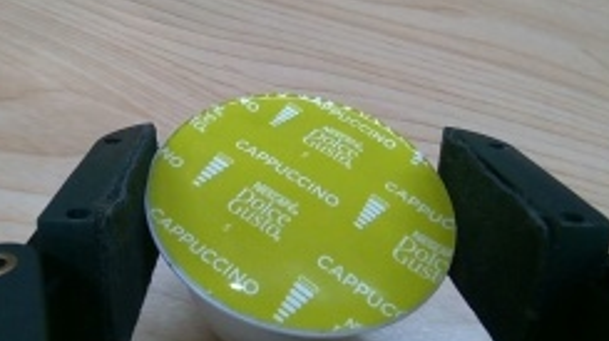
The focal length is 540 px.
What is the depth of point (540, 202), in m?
0.073
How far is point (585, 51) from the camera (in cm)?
19.2
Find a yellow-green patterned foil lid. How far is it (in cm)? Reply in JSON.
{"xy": [302, 217], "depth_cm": 8.4}
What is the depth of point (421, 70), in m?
0.179
